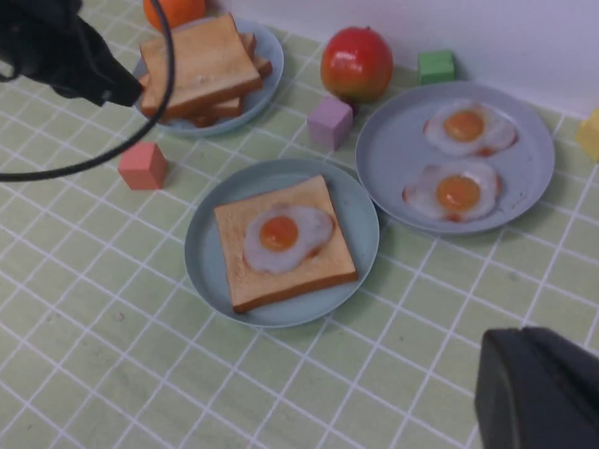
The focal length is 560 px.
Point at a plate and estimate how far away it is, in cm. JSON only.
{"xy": [272, 175], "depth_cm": 60.0}
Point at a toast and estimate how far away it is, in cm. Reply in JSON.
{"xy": [327, 270], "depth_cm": 50.9}
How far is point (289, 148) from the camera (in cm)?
63.3
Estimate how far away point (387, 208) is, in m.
0.546
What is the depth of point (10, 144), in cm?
71.6
